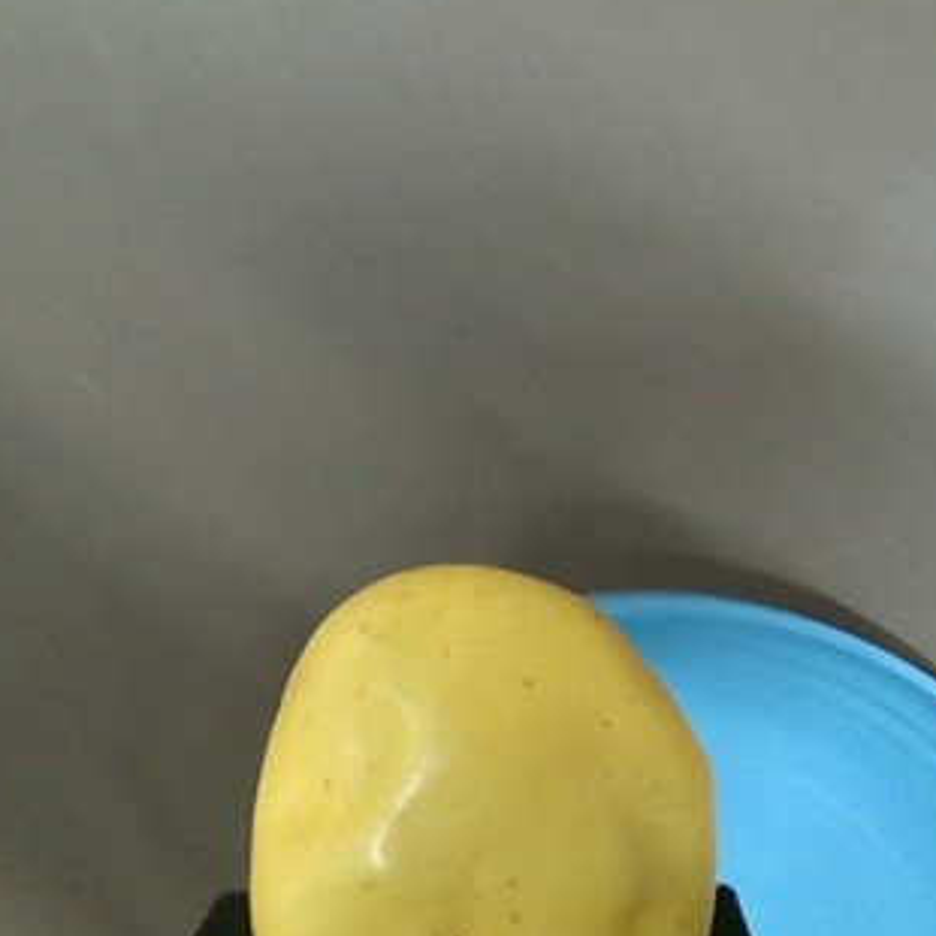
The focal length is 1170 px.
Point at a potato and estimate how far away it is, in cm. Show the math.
Pixel: (481, 822)
Opposite edges: (251, 899), (710, 906)
Size in pixels = √((710 - 251)² + (906 - 899)²) = 459 px
Actual size ≈ 5.1 cm
Distance = focal length · actual size / size in pixels = 1170 · 5.1 / 459 = 13.0 cm
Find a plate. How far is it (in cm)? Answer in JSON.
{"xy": [925, 889], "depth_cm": 24.7}
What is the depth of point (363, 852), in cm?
12.1
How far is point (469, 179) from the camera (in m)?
0.269
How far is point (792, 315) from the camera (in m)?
0.252
